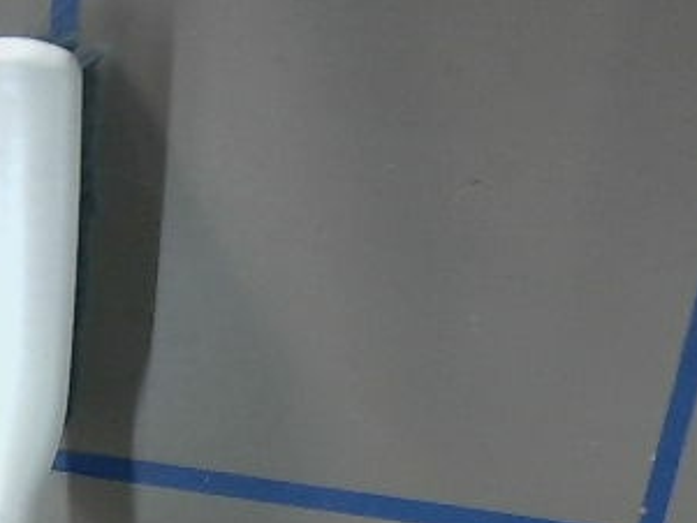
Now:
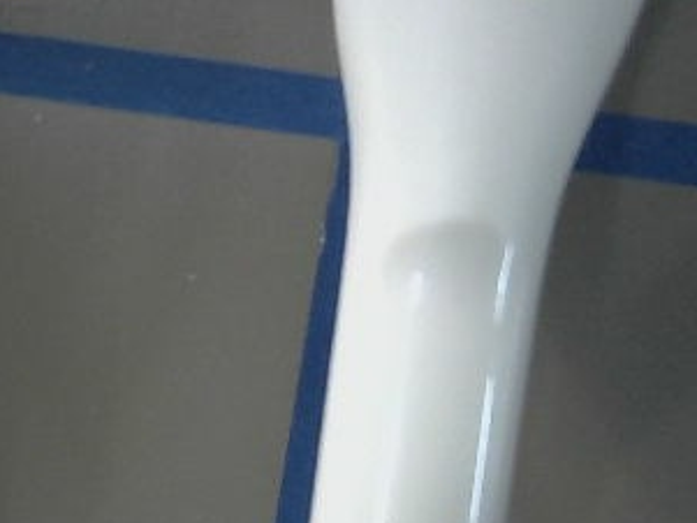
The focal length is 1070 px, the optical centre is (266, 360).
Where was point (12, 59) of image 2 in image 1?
out of view
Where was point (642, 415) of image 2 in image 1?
out of view
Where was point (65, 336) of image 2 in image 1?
out of view
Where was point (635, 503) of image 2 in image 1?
out of view
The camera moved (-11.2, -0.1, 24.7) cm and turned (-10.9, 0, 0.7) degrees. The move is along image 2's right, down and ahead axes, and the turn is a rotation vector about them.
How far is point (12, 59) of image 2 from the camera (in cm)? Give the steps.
In image 1: out of view, so can't triangulate
Depth by eye ≈ 17.0 cm
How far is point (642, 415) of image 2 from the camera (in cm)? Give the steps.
In image 1: out of view, so can't triangulate
Depth by eye ≈ 19.3 cm
